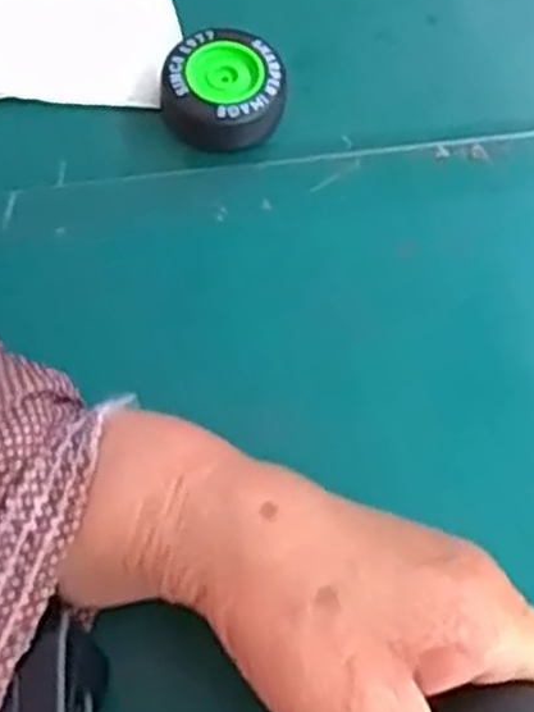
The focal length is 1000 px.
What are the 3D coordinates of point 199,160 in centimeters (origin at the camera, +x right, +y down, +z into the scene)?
(-2.7, -7.8, 39.1)

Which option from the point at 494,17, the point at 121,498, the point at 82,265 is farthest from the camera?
the point at 494,17

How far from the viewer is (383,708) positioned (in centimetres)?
24.5

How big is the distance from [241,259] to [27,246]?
3.13 inches

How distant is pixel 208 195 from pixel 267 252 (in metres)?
0.033

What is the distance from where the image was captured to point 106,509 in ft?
0.890

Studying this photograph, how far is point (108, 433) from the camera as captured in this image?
282mm

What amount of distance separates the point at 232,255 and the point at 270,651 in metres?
0.164

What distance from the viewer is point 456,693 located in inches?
10.29

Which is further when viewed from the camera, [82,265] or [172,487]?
[82,265]

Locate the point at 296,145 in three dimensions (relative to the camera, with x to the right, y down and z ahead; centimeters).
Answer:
(1.2, -8.6, 39.9)

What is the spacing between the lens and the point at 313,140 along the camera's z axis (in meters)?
0.399

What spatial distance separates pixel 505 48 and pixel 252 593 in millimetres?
277

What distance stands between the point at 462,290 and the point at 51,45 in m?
0.194

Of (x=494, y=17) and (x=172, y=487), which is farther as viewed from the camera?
(x=494, y=17)

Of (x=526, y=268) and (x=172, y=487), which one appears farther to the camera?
(x=526, y=268)

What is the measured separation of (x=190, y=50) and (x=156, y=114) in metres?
0.030

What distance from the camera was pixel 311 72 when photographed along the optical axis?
1.370 feet

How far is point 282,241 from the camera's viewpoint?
1.245 feet

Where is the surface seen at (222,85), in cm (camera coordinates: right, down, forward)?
(-1.8, -10.7, 38.3)

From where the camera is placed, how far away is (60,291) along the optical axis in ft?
1.199

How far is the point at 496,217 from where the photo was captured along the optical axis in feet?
1.286

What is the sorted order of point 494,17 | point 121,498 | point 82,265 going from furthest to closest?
point 494,17 > point 82,265 > point 121,498
